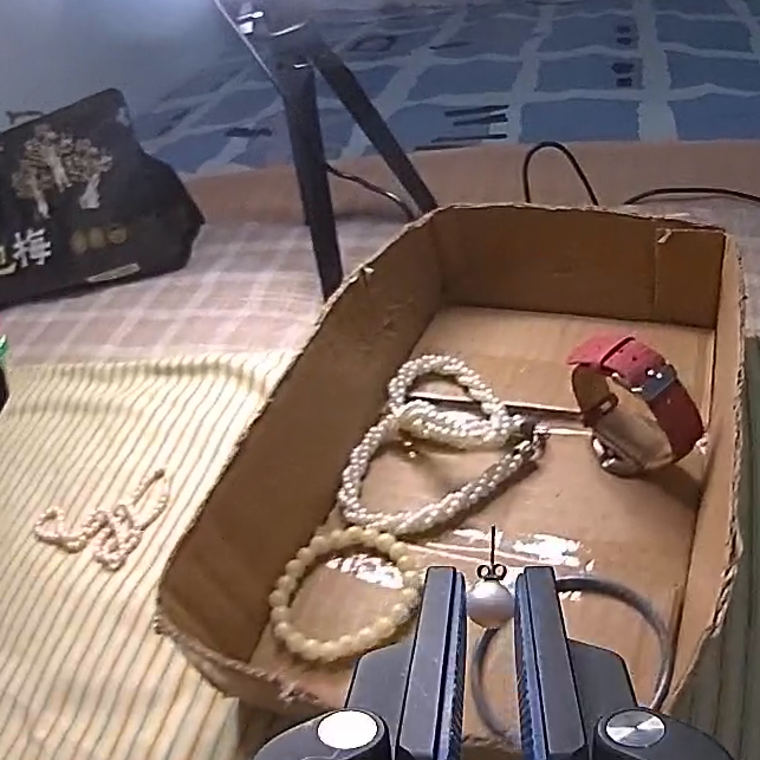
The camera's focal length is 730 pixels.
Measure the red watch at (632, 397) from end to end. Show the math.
Real size ≈ 6.1 cm
Endpoints: (605, 332), (663, 467)
Size in the image = √((663 - 605)² + (467 - 332)²) = 147 px
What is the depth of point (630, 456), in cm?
30.3
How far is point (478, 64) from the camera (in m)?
0.81
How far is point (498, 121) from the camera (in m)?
0.66
